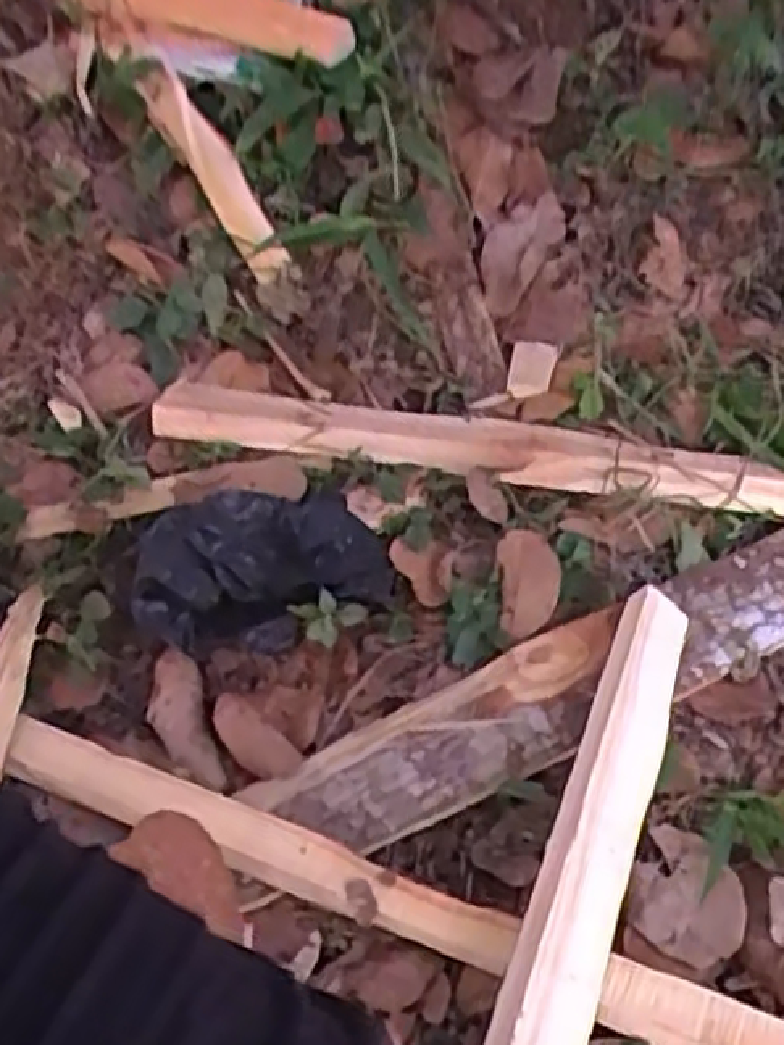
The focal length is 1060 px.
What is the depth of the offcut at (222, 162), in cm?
103.5
